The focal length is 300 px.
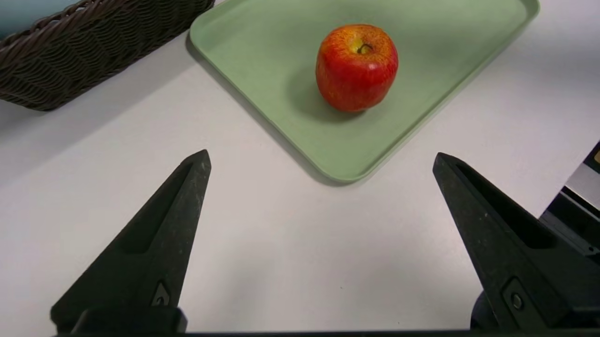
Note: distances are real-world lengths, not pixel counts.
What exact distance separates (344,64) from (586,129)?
0.289 m

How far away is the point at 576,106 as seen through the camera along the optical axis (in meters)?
0.341

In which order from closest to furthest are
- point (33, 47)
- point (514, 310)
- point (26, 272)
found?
point (514, 310) < point (33, 47) < point (26, 272)

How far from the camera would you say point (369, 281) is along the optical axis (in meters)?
0.262

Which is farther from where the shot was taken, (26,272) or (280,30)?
(280,30)

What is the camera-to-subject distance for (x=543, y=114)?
0.336 m

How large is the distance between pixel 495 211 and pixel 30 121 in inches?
15.93

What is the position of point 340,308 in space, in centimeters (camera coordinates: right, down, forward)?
(3.4, 11.6, 25.3)

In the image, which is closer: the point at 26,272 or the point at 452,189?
the point at 452,189

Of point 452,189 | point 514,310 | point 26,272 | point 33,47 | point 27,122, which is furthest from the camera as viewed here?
point 27,122

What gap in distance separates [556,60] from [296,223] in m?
0.378

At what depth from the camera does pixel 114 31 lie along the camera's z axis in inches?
10.96

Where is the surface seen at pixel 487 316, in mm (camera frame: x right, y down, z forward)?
(160, 125, 256)

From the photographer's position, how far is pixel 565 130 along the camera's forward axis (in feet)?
1.078

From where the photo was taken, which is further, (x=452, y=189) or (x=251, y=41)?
(x=251, y=41)

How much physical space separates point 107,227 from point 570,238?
552 millimetres

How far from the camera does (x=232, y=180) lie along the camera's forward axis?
292 millimetres

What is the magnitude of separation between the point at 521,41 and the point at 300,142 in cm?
31.6

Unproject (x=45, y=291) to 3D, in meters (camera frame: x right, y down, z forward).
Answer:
(-0.212, 0.101, 0.249)

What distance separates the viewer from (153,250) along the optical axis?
0.245 ft

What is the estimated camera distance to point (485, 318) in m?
0.254

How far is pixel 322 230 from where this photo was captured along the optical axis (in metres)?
0.277

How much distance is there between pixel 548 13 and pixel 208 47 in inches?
17.43
